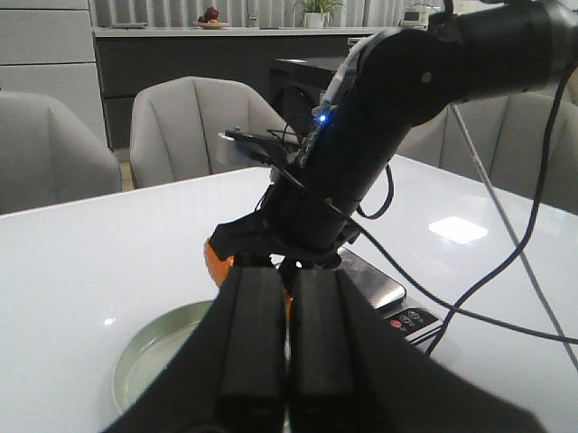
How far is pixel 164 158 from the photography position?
3.918 ft

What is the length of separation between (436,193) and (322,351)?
88.3 cm

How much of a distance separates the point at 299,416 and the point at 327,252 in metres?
0.28

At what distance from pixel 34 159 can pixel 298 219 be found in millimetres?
931

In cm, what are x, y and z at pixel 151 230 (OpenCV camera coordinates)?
(-23.2, 5.7, 74.6)

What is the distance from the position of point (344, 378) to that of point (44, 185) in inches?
44.71

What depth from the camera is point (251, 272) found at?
108 mm

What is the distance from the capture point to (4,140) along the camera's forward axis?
3.332 feet

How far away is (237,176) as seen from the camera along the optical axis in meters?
0.99

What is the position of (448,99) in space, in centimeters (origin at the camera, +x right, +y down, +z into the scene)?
(10.2, -6.3, 28.8)

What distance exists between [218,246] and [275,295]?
237mm

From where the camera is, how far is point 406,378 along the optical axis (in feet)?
0.23

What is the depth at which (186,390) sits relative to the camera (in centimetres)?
7.0

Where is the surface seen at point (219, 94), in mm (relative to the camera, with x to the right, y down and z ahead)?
(-205, -301, 1302)

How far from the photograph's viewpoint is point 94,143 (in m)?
1.06

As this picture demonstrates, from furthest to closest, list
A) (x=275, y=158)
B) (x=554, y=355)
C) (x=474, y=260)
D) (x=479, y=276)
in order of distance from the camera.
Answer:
(x=474, y=260) > (x=479, y=276) > (x=554, y=355) > (x=275, y=158)

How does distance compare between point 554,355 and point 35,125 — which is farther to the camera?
point 35,125

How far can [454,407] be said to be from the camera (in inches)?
2.54

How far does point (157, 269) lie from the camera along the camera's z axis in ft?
2.09

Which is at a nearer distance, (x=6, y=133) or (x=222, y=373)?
(x=222, y=373)

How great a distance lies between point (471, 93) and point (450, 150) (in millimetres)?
985

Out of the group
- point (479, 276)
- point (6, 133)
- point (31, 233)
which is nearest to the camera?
point (479, 276)
